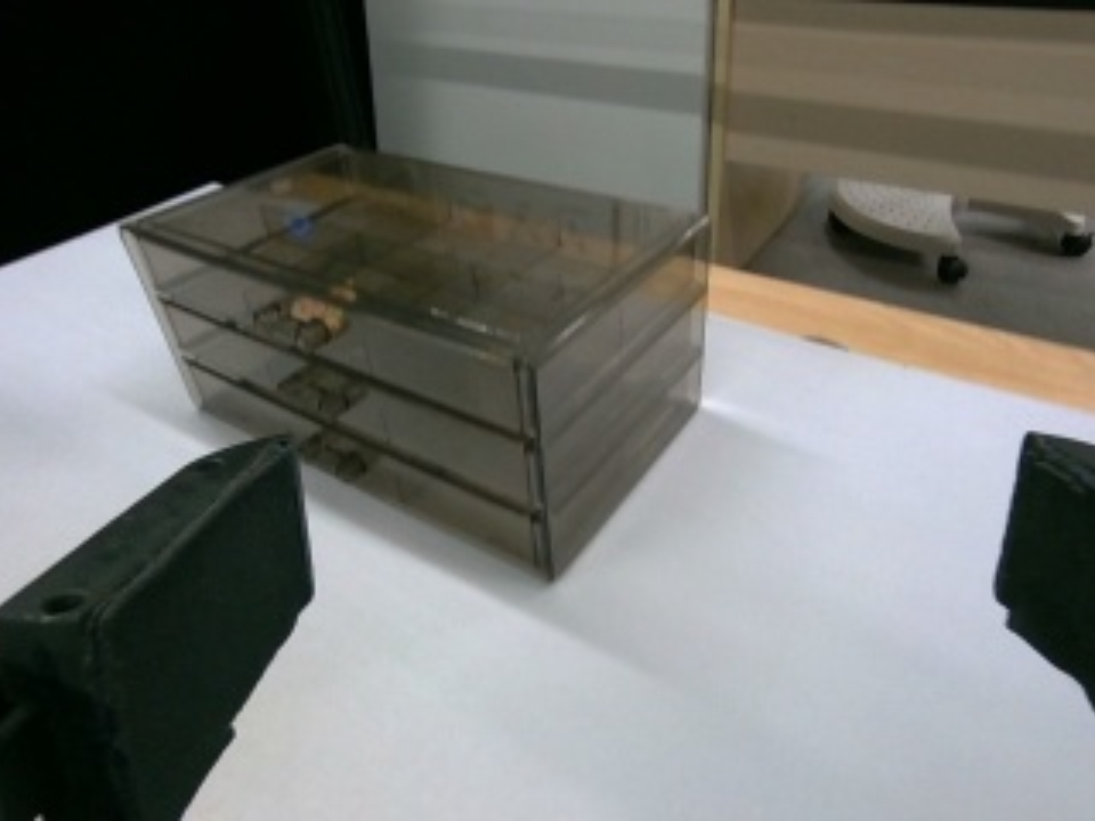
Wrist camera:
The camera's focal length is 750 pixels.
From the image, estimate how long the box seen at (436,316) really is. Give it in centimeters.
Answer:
26.3 cm
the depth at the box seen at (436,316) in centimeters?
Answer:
25.6 cm
